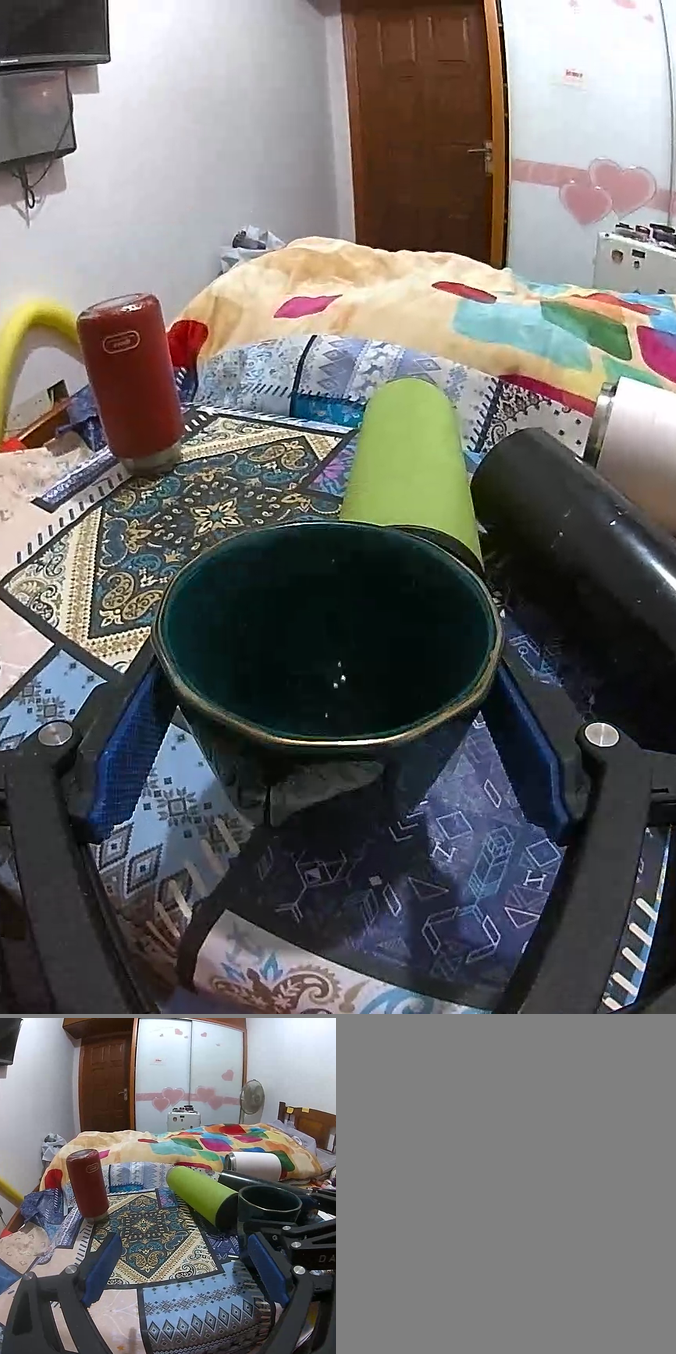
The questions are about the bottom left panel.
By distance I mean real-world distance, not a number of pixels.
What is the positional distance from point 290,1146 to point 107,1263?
1.195 metres

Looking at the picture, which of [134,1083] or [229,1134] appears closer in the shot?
[229,1134]

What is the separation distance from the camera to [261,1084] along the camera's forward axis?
59.24 inches

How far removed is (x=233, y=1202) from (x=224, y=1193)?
0.020 m

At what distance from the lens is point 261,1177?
0.361m

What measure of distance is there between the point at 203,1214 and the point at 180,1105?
2073mm

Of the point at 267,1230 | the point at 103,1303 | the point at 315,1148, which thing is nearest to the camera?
the point at 267,1230

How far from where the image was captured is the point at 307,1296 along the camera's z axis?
4.0cm

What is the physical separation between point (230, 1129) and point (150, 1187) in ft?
2.758

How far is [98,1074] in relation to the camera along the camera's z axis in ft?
7.020

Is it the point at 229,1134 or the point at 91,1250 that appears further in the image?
the point at 229,1134

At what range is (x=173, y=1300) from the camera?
0.159 m

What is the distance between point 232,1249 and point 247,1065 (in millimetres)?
2596

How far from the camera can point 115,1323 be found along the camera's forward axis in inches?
5.16

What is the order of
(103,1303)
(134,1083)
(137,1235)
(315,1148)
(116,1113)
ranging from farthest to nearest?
(116,1113)
(134,1083)
(315,1148)
(137,1235)
(103,1303)

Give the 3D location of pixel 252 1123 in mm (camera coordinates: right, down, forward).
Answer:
(1094, -841, 1968)

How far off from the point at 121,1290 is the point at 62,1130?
243.8 centimetres

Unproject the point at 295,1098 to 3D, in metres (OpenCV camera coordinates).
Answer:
(1.217, -0.871, 1.166)

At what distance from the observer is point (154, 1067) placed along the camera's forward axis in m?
1.771

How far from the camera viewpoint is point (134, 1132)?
1107mm

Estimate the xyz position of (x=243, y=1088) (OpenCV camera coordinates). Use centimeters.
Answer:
(79.2, -106.8, 151.2)

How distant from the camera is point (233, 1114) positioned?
7.020 feet

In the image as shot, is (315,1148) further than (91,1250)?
Yes
